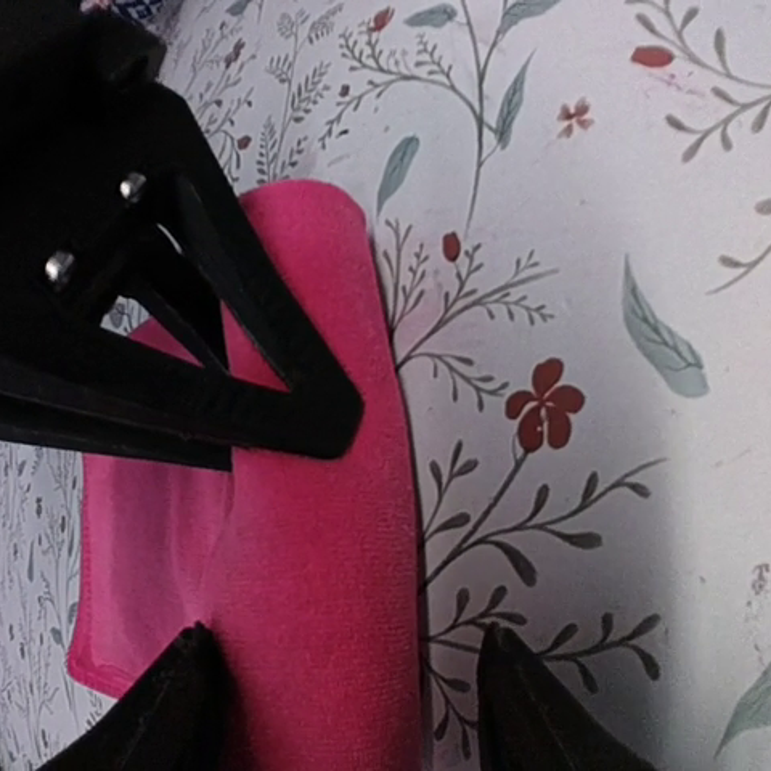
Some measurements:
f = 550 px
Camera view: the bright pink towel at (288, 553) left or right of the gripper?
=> left
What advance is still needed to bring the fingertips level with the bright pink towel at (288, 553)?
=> 0.5 inches
